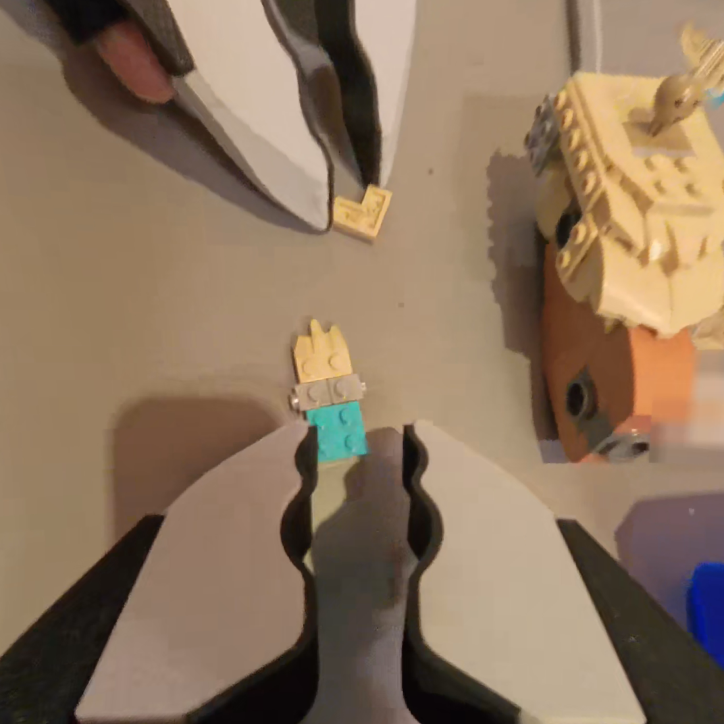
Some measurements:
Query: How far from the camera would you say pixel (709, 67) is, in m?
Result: About 0.217 m.
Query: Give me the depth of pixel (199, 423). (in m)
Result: Looks like 0.159 m.
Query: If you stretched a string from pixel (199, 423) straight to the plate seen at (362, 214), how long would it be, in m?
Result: Roughly 0.084 m in a straight line.
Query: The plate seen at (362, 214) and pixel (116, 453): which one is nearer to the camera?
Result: Pixel (116, 453) sits closer.
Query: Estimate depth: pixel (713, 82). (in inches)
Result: Maybe 8.5 in.
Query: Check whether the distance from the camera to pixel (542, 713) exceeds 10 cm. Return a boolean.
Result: false
